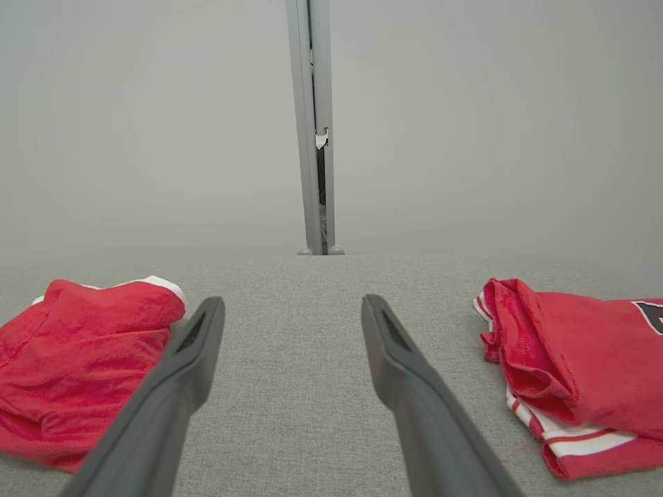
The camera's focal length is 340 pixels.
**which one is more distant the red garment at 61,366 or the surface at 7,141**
The surface at 7,141, it's more distant.

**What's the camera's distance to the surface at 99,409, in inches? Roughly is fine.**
9 in.

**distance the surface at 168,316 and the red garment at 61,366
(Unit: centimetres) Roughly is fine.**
Around 9 cm.

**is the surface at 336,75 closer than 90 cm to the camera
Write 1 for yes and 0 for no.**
1

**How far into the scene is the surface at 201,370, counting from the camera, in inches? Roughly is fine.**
It's about 3 in away.

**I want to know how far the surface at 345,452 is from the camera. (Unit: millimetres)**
It's about 225 mm away.

